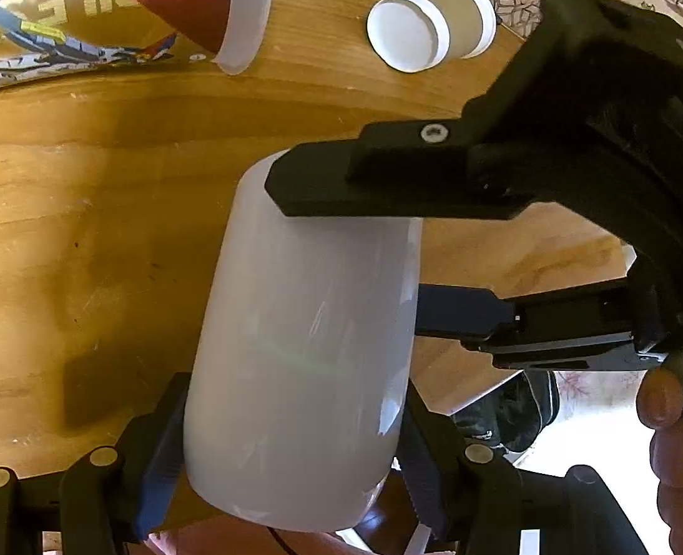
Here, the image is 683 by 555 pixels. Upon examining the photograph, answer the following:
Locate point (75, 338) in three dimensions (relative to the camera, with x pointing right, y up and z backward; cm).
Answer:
(-9.0, -2.1, -10.7)

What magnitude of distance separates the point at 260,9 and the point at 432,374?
0.596 feet

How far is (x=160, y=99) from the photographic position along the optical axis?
0.141 metres

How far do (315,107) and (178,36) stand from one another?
89 millimetres

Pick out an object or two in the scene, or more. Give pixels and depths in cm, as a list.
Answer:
- frosted white plastic cup (305,364): 7.9 cm

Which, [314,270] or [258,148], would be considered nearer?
[314,270]

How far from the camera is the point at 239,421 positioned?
0.251ft

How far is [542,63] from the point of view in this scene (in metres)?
0.044

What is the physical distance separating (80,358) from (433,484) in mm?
115

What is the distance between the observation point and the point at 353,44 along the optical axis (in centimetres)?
22.1

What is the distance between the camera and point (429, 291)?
0.139m

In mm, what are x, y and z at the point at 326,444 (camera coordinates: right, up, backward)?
(-2, -36, -77)

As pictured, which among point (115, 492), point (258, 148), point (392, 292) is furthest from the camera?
point (258, 148)

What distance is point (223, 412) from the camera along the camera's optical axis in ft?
0.256

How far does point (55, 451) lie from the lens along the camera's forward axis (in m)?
0.093

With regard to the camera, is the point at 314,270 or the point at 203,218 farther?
the point at 203,218

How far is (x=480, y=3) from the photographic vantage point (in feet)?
0.684

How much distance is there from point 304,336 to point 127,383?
0.078 metres
